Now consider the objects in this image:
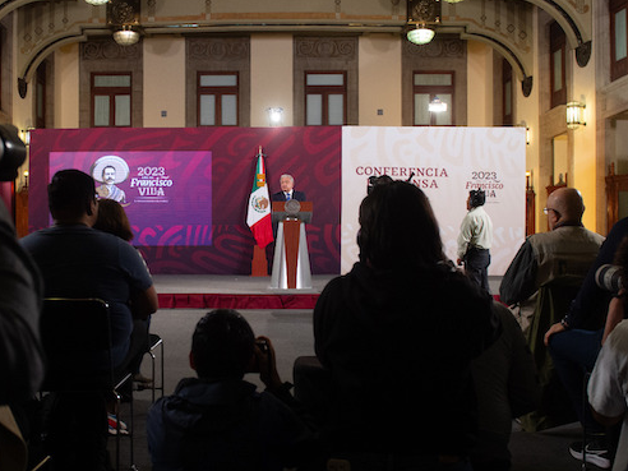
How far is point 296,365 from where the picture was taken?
198 cm

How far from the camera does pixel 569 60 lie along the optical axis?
420 inches

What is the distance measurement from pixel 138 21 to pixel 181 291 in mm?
6937

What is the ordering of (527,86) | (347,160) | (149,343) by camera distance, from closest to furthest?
(149,343)
(347,160)
(527,86)

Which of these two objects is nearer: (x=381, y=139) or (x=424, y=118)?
(x=381, y=139)

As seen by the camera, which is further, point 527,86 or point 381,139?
point 527,86

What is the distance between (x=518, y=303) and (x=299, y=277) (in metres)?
4.01

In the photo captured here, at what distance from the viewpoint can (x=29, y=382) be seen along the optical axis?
59 cm

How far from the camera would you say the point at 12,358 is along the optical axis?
574 mm

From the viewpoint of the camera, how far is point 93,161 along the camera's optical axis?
9.12 meters

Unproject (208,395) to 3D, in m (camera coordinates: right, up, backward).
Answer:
(-0.24, -0.37, -1.45)

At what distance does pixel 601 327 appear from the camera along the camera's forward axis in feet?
8.41

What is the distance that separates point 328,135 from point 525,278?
21.7 ft

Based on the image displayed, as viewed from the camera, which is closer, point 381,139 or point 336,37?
point 381,139

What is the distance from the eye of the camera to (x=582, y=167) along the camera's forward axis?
1025 cm

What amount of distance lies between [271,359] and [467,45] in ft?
41.7

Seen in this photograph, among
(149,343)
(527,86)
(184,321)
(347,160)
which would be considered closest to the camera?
(149,343)

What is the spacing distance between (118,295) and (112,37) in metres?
12.0

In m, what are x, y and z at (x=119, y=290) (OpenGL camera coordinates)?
(-0.71, -0.20, -2.28)

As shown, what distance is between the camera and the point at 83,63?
42.8ft

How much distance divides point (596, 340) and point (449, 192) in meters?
6.59

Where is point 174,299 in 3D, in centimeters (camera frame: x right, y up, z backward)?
(-149, -68, -668)

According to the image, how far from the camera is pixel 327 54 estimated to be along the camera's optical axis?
508 inches
